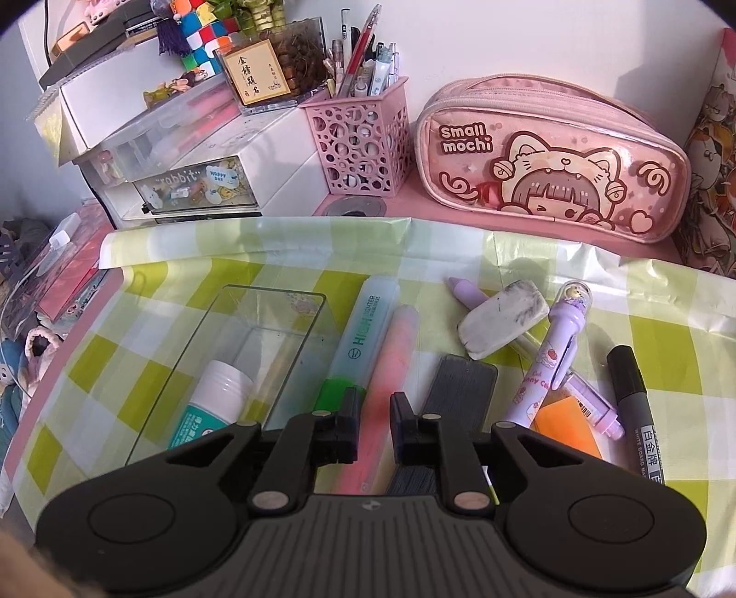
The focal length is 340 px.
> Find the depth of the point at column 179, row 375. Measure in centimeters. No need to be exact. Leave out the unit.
21
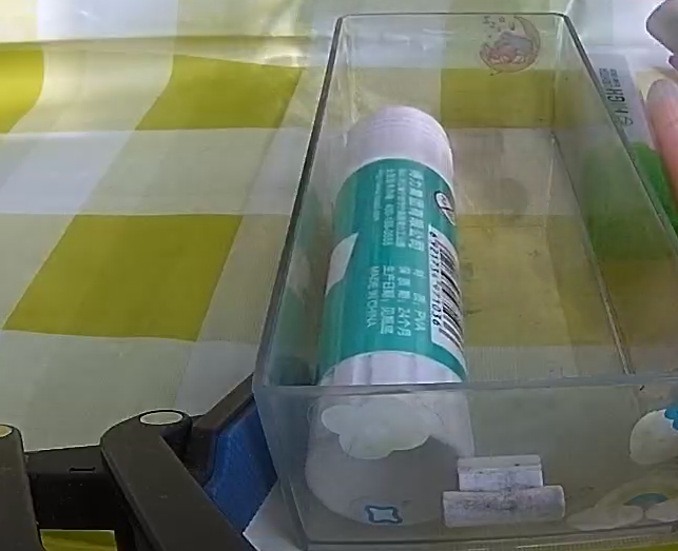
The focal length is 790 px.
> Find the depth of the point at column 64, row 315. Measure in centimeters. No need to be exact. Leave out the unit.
20
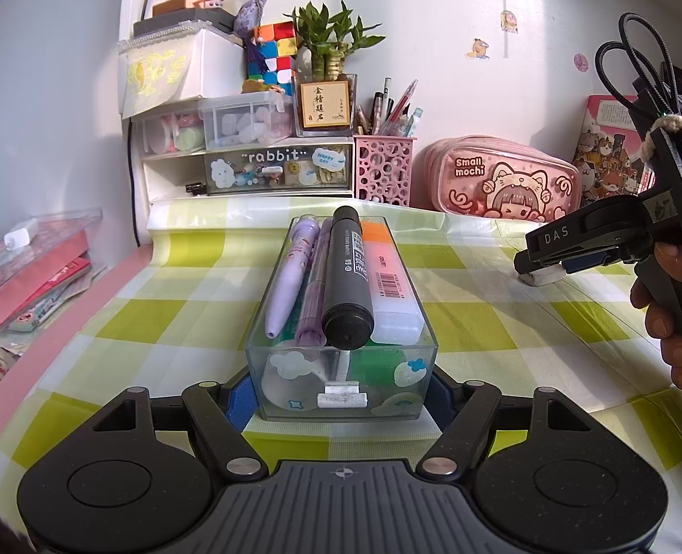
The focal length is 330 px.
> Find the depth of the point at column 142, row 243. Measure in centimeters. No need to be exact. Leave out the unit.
33
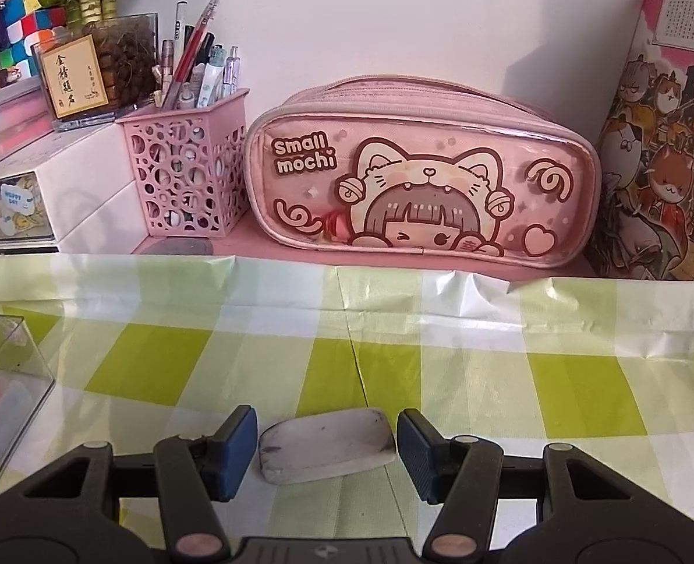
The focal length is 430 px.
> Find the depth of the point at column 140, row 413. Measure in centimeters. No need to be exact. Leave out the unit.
18
